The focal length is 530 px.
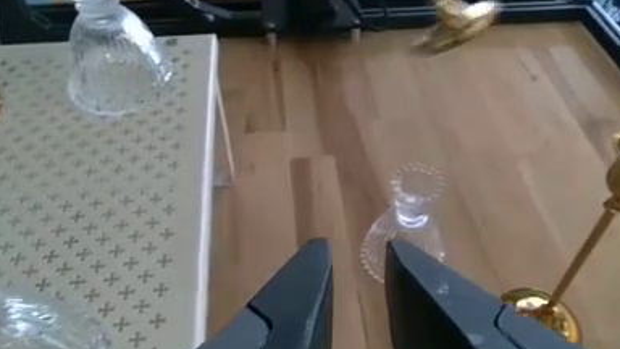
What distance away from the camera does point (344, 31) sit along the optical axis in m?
0.67

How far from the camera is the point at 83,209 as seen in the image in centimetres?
28.1

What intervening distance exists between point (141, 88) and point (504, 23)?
1.767ft

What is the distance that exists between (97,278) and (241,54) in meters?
0.44

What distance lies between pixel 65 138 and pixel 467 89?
0.44 m

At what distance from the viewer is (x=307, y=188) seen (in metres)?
0.50

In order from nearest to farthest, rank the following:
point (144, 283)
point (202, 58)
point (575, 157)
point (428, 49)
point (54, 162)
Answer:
point (144, 283) → point (54, 162) → point (202, 58) → point (575, 157) → point (428, 49)

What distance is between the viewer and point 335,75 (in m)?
0.62

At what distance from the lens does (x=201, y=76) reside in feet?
1.18

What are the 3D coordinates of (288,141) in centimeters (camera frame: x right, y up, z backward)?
(-2.2, 3.4, -54.2)

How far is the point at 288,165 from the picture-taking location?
0.52m

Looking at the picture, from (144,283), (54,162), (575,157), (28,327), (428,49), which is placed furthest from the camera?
(428,49)

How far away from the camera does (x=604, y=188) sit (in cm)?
49.6

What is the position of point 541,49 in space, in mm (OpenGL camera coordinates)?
(294, 159, -656)

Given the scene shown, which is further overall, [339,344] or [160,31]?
[160,31]

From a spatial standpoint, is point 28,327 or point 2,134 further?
point 2,134

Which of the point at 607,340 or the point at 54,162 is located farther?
the point at 607,340

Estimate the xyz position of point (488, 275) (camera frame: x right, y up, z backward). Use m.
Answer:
(0.148, -0.084, -0.432)

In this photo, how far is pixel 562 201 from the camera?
48.6 centimetres

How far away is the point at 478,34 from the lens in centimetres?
67.9

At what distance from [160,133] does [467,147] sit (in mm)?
332

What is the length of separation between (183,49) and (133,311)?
0.21m

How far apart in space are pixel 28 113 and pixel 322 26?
1.327ft
